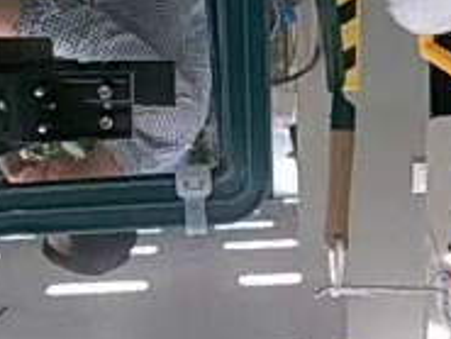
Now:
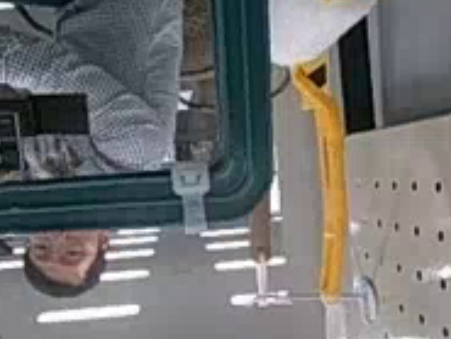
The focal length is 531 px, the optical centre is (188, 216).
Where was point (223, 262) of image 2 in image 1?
[233, 242]
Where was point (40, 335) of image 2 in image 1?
[48, 307]
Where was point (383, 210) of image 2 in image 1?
out of view
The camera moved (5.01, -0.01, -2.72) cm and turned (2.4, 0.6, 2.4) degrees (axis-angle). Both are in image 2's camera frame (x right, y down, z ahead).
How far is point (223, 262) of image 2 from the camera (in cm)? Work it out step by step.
Match in image 1: (233, 242)
Lens distortion: small
Without the rotation = (233, 242) rotated by (-2.4, -0.6, -2.4) degrees = (229, 263)
Shift in x = 229 - 223 = 6 px, too small to triangulate
Depth ≈ 422.6 cm
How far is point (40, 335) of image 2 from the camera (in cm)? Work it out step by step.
Match in image 1: (48, 307)
Lens distortion: small
Without the rotation = (48, 307) rotated by (-2.4, -0.6, -2.4) degrees = (45, 336)
Shift in x = 45 - 40 = 5 px, too small to triangulate
Depth ≈ 389.5 cm
